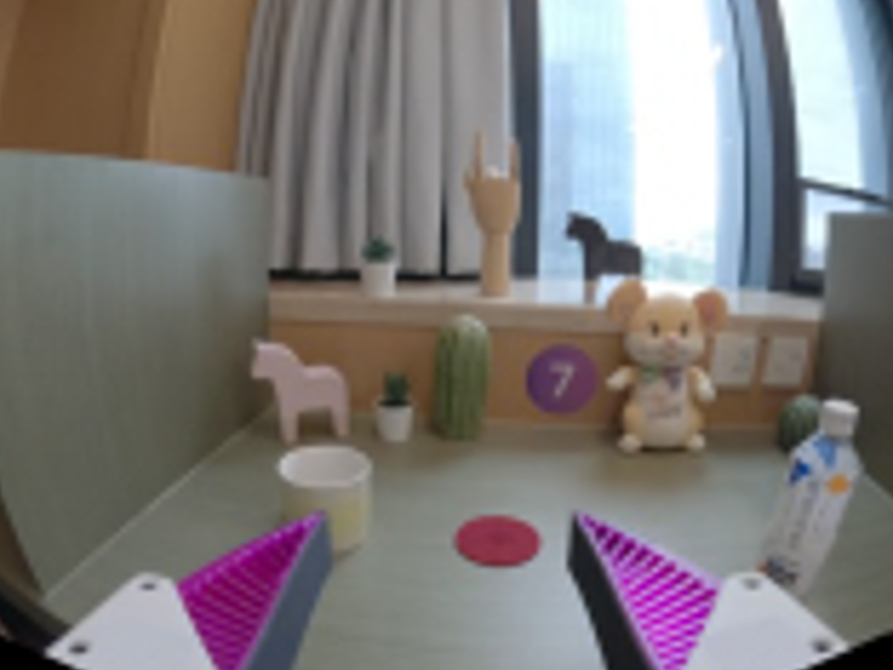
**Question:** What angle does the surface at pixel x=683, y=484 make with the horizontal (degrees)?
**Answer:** 0°

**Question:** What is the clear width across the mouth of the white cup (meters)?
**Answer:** 0.09 meters

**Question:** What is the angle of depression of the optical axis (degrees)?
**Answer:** 12°

